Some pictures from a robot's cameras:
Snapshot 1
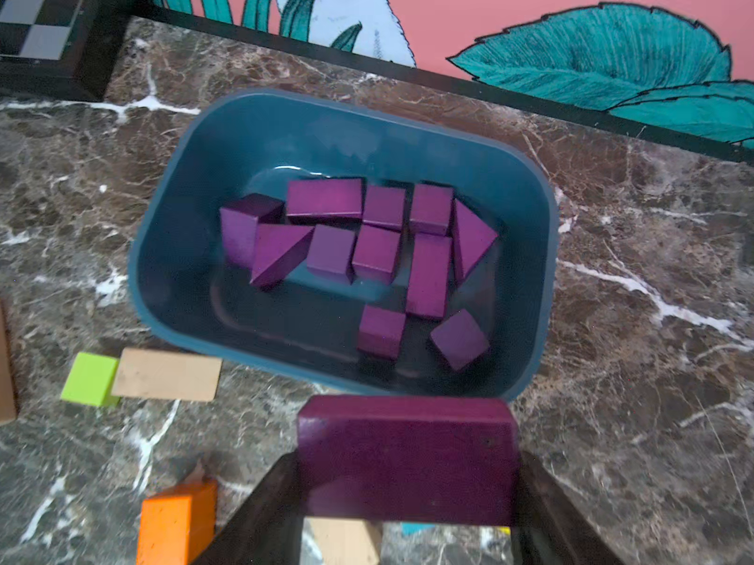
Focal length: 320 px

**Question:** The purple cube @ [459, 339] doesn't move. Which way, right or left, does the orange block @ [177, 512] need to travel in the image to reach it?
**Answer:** right

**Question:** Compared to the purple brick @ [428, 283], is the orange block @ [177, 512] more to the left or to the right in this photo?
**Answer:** left

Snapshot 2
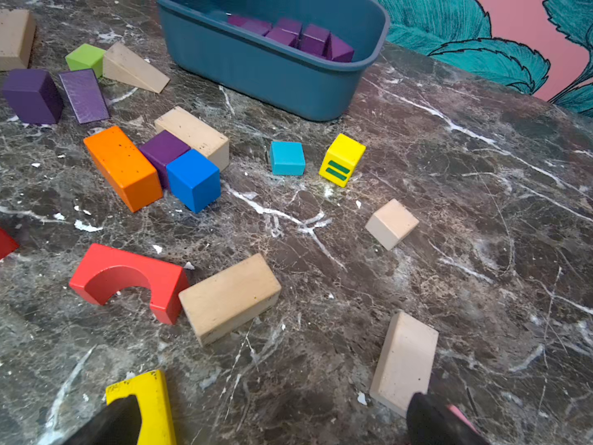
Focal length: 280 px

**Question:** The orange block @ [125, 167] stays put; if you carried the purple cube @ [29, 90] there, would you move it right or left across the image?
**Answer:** right

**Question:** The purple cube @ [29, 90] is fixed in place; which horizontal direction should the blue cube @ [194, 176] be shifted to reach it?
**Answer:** left

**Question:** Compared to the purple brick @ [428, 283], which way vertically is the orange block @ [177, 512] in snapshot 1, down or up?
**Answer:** down

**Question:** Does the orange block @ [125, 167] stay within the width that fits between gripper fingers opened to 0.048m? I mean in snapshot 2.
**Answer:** yes

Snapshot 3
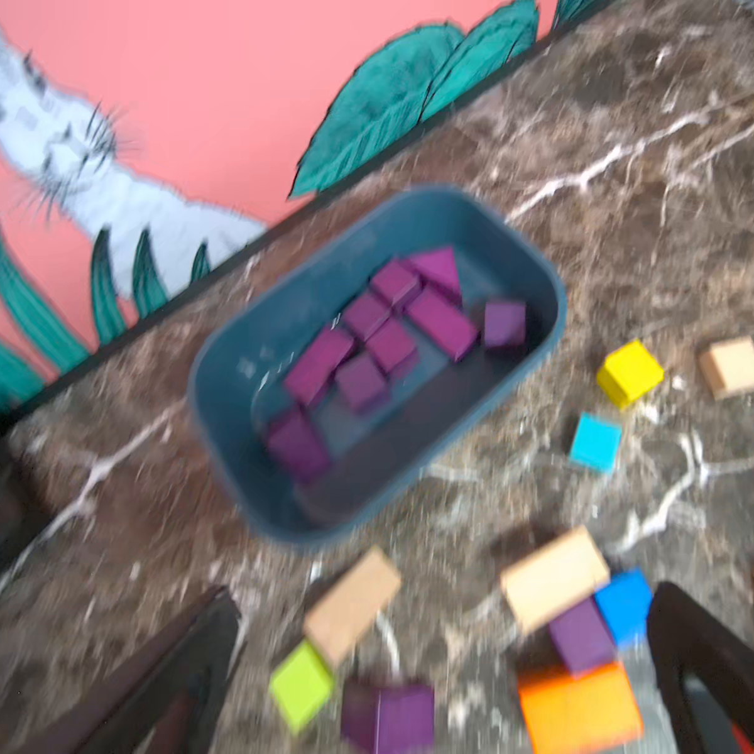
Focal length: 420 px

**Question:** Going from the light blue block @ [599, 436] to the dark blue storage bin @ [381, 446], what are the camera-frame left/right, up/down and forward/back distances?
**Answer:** left by 0.154m / down by 0.011m / forward by 0.025m

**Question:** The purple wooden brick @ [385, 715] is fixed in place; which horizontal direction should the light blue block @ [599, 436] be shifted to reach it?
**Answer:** left

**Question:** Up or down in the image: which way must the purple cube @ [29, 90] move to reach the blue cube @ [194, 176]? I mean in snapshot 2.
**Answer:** down

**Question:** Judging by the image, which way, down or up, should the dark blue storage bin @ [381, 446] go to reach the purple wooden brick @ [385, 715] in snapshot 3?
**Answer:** down

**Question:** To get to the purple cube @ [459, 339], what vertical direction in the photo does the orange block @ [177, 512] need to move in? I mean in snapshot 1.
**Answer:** up

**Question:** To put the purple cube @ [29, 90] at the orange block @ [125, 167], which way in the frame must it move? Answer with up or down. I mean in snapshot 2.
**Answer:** down

